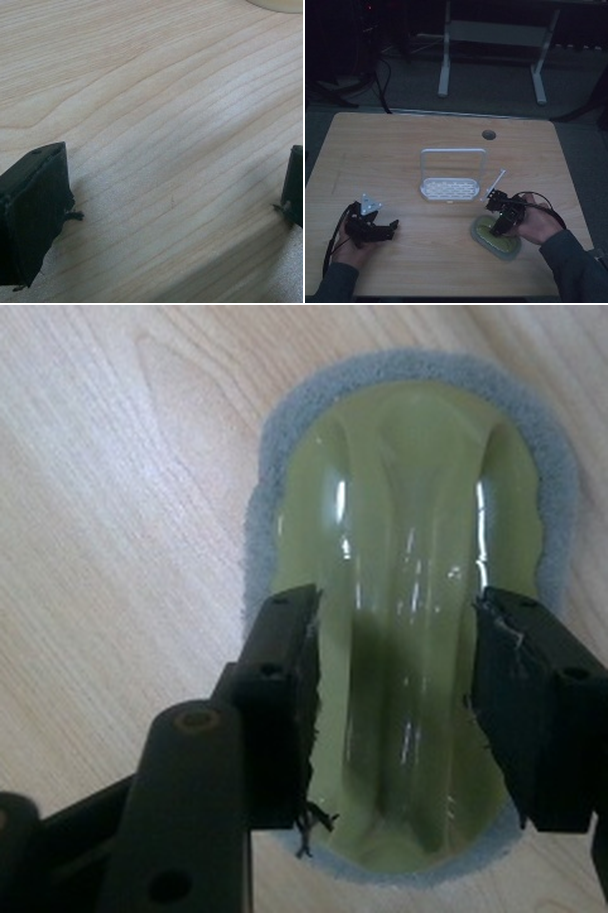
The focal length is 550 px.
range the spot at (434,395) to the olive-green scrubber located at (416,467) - 0.6 in
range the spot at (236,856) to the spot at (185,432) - 5.1 in
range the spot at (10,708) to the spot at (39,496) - 2.7 in
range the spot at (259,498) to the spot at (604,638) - 4.1 in
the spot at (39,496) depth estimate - 6.5 in
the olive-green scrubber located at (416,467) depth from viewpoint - 4.4 in
